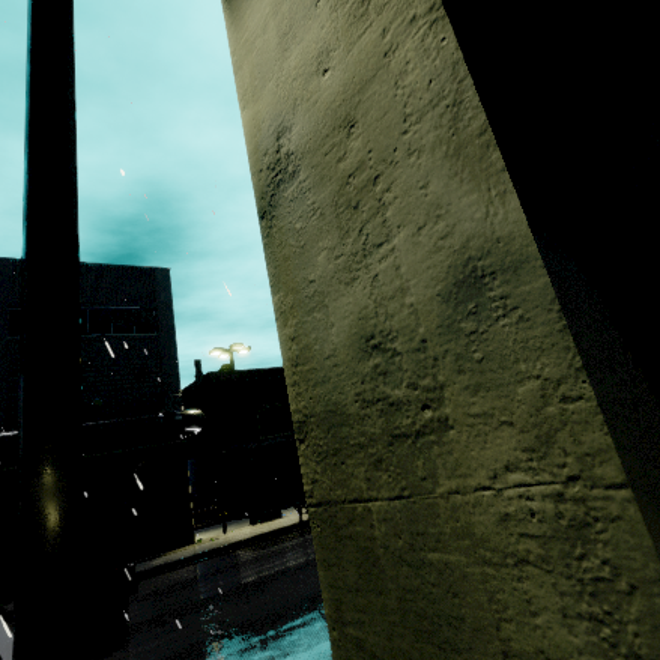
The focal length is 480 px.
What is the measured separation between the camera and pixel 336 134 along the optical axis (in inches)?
51.0

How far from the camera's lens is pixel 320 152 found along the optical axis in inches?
53.3

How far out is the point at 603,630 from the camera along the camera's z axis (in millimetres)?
794

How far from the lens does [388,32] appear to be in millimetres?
1117

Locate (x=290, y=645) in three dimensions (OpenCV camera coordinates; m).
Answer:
(-0.66, 5.29, 8.92)

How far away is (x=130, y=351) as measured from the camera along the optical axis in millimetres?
26282

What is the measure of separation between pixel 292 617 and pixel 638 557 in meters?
11.2

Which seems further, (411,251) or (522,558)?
(411,251)

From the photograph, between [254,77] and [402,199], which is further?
[254,77]

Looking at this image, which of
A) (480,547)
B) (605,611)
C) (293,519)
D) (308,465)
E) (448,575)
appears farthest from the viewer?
(293,519)

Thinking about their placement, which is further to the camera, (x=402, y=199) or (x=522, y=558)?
(x=402, y=199)

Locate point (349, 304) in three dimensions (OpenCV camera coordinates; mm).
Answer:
(52, -76, 1265)

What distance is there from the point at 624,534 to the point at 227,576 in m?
17.7

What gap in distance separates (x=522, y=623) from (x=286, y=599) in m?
12.5

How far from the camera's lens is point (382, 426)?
118 centimetres

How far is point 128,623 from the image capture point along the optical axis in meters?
13.2

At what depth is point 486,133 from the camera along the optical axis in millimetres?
911

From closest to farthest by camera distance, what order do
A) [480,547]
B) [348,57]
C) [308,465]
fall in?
[480,547] → [348,57] → [308,465]

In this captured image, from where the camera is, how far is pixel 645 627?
29.4 inches

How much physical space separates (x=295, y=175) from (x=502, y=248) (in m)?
0.79

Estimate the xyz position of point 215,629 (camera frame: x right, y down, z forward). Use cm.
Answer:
(-239, 615, 1092)

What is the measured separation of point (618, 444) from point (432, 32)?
2.96 feet

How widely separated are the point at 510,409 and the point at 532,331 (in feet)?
0.50
